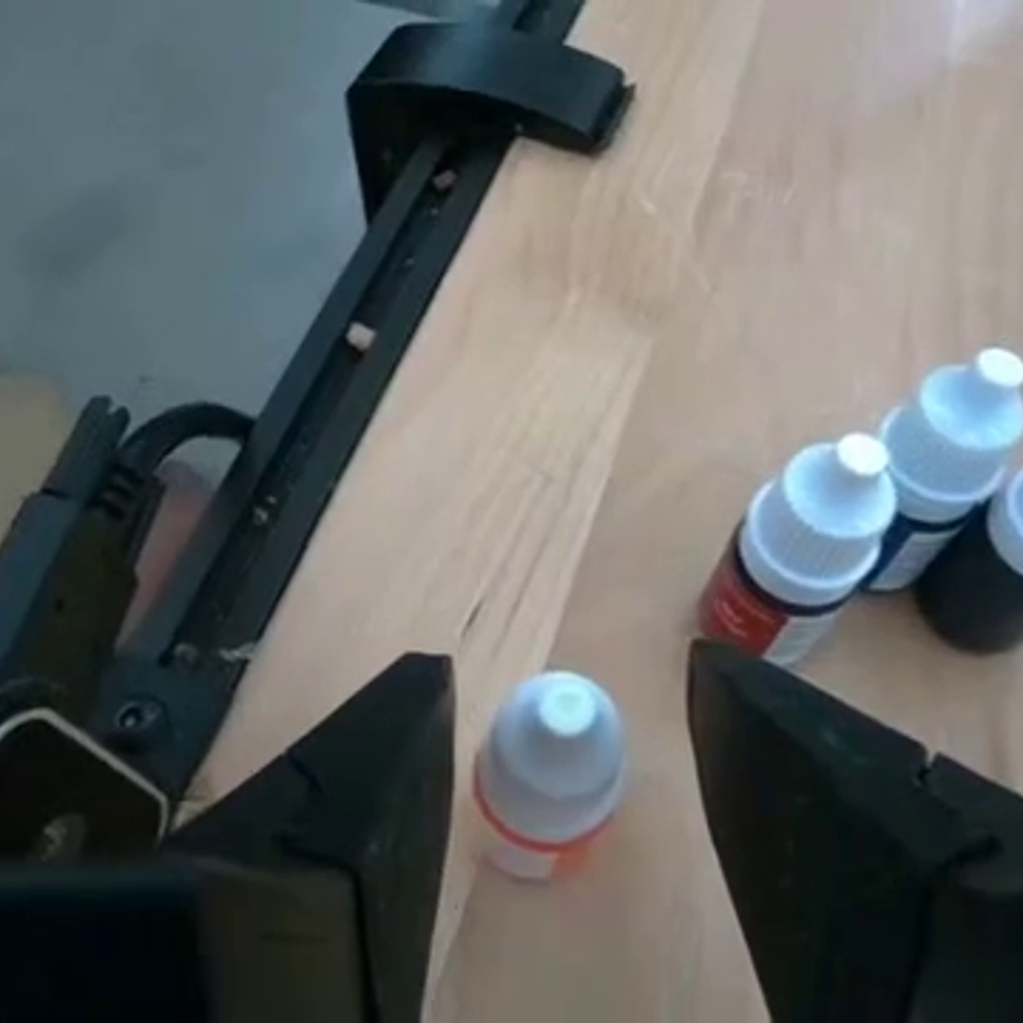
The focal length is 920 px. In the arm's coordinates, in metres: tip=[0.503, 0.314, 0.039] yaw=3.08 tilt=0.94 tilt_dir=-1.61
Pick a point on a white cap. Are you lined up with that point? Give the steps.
White cap: pixel (549, 774)
Where the gripper would land if lowered vertically: (562, 762)
Gap right in the image ≈ -0.003 m
Gap up in the image ≈ -0.014 m
Image right, in the arm's axes = (cos(yaw), sin(yaw)) = (cos(3.08), sin(3.08)) = (-0.998, 0.062)
Image up, in the arm's axes = (-sin(yaw), cos(yaw)) = (-0.062, -0.998)
Move = gap right * image right + gap up * image up = -0.003 * (-0.998, 0.062) + (-0.014) * (-0.062, -0.998) = (0.004, 0.014) m
New position = tip + move = (0.503, 0.314) + (0.004, 0.014) = (0.507, 0.328) m
Length of the move = sqrt(0.004^2 + 0.014^2) = 0.015 m
Lined up (within 0.02 m)? 0.015 < 0.02, so yes
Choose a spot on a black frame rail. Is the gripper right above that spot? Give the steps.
Black frame rail: pixel (396, 288)
Where the gripper would land if lowered vertically: (562, 762)
Gap right in the image ≈ -0.030 m
Gap up in the image ≈ 0.096 m
Image right, in the arm's axes = (cos(yaw), sin(yaw)) = (cos(3.08), sin(3.08)) = (-0.998, 0.062)
Image up, in the arm's axes = (-sin(yaw), cos(yaw)) = (-0.062, -0.998)
Move = gap right * image right + gap up * image up = -0.030 * (-0.998, 0.062) + 0.096 * (-0.062, -0.998) = (0.024, -0.098) m
New position = tip + move = (0.503, 0.314) + (0.024, -0.098) = (0.527, 0.216) m
Length of the move = sqrt(0.024^2 + (-0.098)^2) = 0.101 m
Lined up (within 0.02 m)? 0.101 >= 0.02, so no
